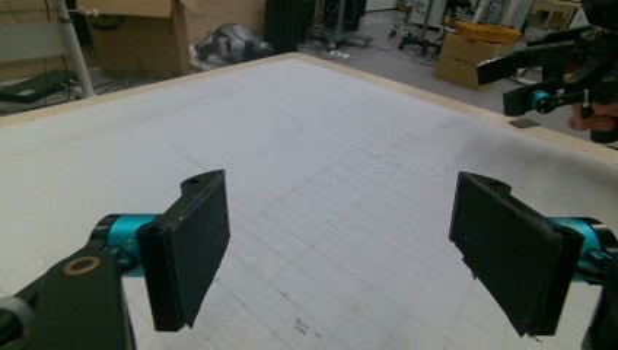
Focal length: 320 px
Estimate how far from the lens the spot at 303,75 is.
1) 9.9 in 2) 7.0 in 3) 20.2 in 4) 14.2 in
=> 3)
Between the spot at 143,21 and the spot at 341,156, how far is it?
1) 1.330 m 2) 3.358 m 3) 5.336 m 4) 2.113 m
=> 4)
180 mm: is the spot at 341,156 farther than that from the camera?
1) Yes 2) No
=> 1)
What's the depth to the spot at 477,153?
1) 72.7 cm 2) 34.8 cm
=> 2)
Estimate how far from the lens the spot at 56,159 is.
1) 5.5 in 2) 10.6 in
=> 2)
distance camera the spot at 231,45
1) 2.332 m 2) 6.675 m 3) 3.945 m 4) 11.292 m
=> 1)
